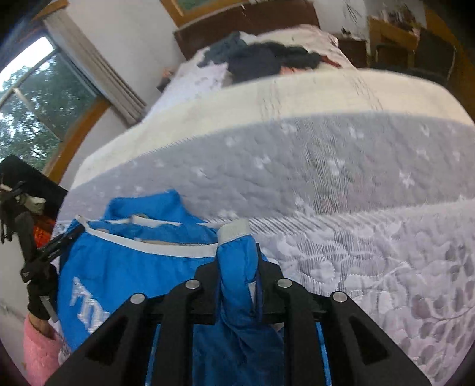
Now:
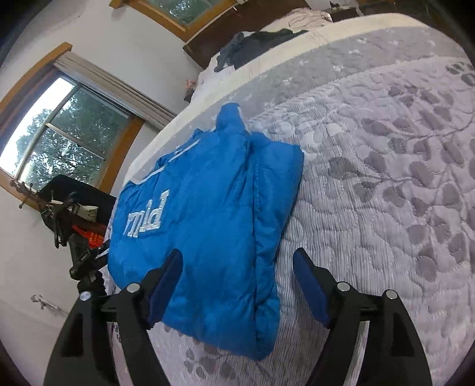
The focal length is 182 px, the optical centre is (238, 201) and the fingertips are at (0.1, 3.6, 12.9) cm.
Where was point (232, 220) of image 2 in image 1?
out of view
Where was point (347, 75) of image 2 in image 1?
[416, 203]
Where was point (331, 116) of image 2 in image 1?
[388, 281]
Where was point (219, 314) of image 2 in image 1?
out of view
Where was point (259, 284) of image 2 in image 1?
out of view
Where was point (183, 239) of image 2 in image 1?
out of view
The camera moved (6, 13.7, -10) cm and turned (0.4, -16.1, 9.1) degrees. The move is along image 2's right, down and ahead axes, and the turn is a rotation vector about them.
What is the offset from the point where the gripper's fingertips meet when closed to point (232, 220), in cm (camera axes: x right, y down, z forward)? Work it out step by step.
Same point in image 1: out of view, so can't triangulate
Depth ~ 13.1 cm
Right of the camera = (x - centre x) * depth / focal length = (232 - 238) * 13.1 / 182 = -0.4 cm
Down from the camera = (y - centre y) * depth / focal length = (220 - 201) * 13.1 / 182 = 1.4 cm
From the fingertips = (right, down, depth) - fingertips = (-0.4, 1.4, 13.1) - (0.1, 3.6, 12.9) = (-0.5, -2.2, 0.2) cm
Between the fingers? no
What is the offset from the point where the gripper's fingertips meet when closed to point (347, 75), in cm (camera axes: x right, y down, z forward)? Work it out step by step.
Same point in image 1: (416, 203)
Lens distortion: too large to triangulate
Depth ~ 16.3 cm
Right of the camera ~ 14.4 cm
Down from the camera ~ -16.5 cm
From the fingertips = (right, down, depth) - fingertips = (14.4, -16.5, 16.3) - (0.1, 3.6, 12.9) = (14.3, -20.1, 3.4) cm
Between the fingers? no
